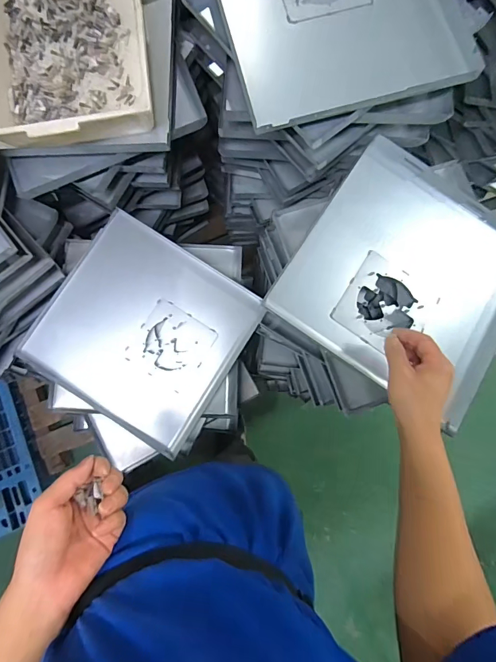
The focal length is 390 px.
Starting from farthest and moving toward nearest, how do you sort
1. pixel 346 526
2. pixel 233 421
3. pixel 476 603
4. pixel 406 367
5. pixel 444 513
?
pixel 346 526 → pixel 233 421 → pixel 406 367 → pixel 444 513 → pixel 476 603

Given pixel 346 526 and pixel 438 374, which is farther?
pixel 346 526

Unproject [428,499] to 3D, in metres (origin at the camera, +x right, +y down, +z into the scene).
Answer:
(0.188, 0.173, 0.445)

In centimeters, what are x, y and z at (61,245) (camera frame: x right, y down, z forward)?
(-36.4, -16.7, 72.0)

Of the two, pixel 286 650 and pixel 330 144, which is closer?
pixel 286 650

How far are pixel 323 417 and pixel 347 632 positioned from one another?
23.81 inches

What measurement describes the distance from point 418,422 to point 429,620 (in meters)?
0.178

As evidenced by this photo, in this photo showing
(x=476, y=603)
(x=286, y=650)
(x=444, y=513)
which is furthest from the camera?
(x=444, y=513)

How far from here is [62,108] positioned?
1.920 ft

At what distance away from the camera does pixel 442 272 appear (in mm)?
631

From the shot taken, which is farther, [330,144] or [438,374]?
[330,144]

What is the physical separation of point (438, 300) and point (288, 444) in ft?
2.735

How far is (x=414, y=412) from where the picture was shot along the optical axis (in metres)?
0.473

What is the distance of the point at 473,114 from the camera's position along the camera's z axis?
3.151 feet

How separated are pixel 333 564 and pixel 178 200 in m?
1.191

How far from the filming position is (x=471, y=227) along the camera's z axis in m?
0.636

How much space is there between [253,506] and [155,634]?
0.722 feet

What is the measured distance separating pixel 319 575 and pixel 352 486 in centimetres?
28.0

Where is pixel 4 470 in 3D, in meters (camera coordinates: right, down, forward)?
(-0.712, 0.400, 1.144)

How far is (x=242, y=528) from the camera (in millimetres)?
466

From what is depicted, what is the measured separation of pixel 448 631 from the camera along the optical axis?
38.9 cm

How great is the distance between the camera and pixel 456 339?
0.615m

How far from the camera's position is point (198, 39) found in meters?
0.615
